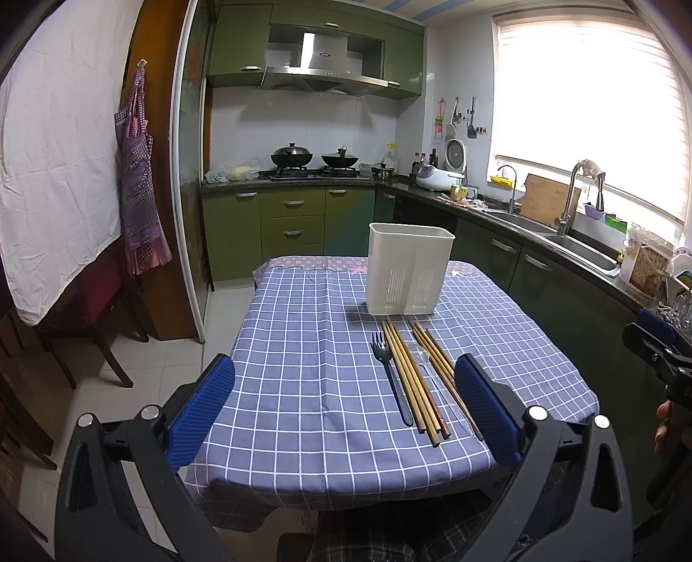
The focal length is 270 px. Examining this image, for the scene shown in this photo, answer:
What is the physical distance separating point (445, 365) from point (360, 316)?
0.589 feet

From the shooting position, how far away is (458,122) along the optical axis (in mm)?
1654

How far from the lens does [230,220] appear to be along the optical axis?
5.529ft

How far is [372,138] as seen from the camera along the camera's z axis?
2.276m

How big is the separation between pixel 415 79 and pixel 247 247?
1997 millimetres

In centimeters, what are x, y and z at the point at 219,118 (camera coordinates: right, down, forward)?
(-103.1, -137.3, 172.6)

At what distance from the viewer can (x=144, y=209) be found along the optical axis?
92.5cm

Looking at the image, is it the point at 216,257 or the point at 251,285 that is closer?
the point at 216,257

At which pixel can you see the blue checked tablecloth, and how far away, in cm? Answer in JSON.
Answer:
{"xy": [303, 368], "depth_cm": 36.2}

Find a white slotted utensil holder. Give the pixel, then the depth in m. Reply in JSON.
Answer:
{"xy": [409, 268], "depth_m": 0.444}

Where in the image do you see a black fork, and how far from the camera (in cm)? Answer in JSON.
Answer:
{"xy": [392, 383], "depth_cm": 34.1}

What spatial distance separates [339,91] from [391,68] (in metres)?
0.522

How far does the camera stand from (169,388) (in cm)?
104.5

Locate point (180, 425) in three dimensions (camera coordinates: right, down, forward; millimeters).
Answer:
(-52, 45, 64)

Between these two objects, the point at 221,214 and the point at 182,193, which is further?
the point at 221,214

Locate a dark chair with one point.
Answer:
(100, 303)

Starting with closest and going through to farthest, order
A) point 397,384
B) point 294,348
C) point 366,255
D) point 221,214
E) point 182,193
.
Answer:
point 397,384 → point 294,348 → point 182,193 → point 221,214 → point 366,255

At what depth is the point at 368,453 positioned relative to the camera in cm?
24.5

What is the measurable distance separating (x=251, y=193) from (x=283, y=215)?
11.19 inches

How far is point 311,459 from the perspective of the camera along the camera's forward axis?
23.5cm

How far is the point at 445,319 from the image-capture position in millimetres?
483
